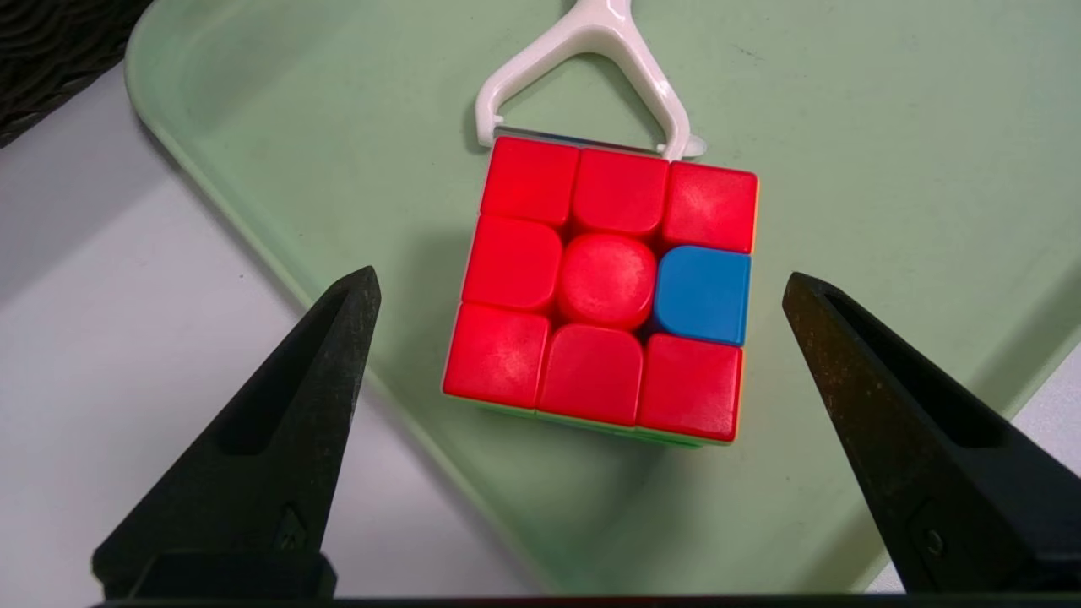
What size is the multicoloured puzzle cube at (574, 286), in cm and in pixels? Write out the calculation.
Real size ≈ 5.4 cm
Edge pixels: (467, 269), (745, 313)
Size in the image = √((745 - 467)² + (313 - 269)²) = 281 px
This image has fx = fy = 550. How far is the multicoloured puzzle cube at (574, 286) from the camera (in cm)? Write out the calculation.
Depth = focal length · real size / size in the image = 550 · 5.4 / 281 = 10.6 cm
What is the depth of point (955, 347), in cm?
15.6
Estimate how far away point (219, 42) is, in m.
0.186
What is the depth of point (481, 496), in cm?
14.9
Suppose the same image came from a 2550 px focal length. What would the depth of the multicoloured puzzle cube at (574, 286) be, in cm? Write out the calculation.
Depth = focal length · real size / size in the image = 2550 · 5.4 / 281 = 49.0 cm
